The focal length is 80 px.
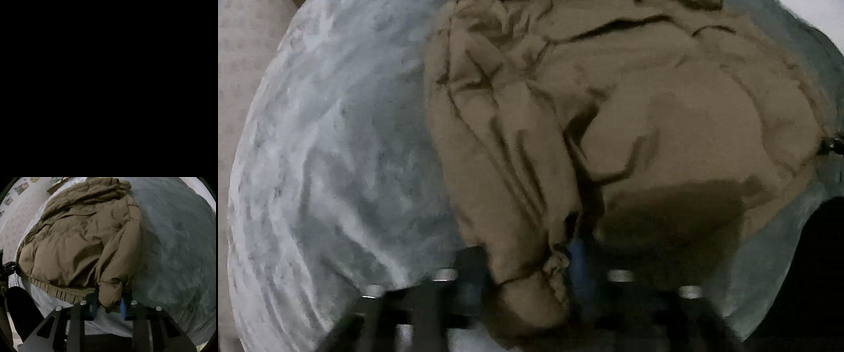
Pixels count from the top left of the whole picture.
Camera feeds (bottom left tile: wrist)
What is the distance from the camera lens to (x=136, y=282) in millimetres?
151

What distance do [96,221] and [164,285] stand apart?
0.199 meters

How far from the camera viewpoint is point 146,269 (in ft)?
0.501

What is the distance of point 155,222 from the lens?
0.593ft

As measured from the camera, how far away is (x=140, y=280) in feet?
0.493

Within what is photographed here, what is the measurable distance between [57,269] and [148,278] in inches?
6.80

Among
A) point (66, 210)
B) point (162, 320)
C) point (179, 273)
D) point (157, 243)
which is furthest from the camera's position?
point (66, 210)

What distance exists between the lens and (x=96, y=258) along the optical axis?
13.1 cm

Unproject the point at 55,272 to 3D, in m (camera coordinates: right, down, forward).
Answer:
(-0.097, 0.012, 0.132)

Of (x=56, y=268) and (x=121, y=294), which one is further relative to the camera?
(x=56, y=268)

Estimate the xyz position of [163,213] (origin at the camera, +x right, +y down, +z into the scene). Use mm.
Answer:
(177, -169, 184)

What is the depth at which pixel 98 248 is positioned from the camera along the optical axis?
0.454ft

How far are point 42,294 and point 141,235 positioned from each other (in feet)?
0.999

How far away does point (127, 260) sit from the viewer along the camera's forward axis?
103mm

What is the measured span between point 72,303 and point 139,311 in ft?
0.379

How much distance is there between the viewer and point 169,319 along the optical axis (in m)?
0.048

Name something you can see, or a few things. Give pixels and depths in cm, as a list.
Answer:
- ribbed hem [54, 291]: 14.1 cm

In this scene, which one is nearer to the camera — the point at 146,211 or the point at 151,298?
the point at 151,298
